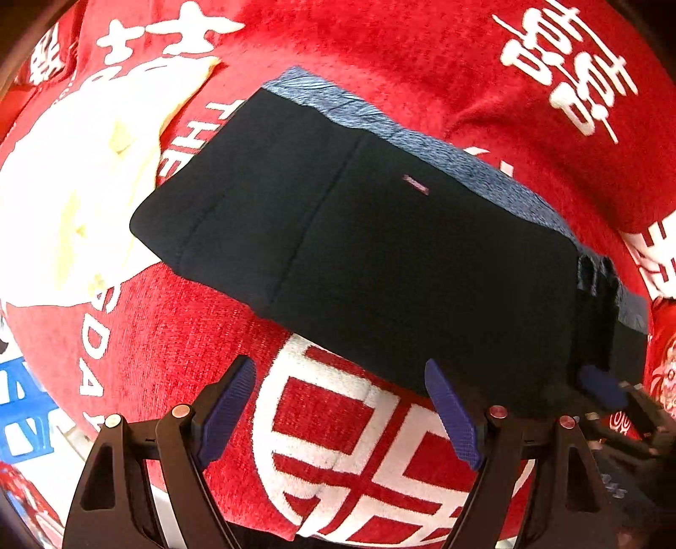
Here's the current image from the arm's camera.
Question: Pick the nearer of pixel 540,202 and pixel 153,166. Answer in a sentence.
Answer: Between pixel 153,166 and pixel 540,202, the nearer to the camera turns out to be pixel 153,166.

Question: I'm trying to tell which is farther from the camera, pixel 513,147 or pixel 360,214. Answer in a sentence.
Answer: Of the two, pixel 513,147 and pixel 360,214, the farther is pixel 513,147.

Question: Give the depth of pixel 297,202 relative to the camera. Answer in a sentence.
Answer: Seen from the camera, pixel 297,202 lies at a depth of 0.159 meters.

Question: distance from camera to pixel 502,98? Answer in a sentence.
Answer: From where the picture was taken, pixel 502,98 is about 0.184 meters away.

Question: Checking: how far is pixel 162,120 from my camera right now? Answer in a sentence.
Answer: In this image, the depth of pixel 162,120 is roughly 0.153 meters.

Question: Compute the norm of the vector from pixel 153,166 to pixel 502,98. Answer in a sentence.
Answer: From pixel 153,166 to pixel 502,98 it is 0.339 meters.

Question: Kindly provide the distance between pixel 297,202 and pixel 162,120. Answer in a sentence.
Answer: Pixel 162,120 lies at a distance from pixel 297,202 of about 0.155 meters.

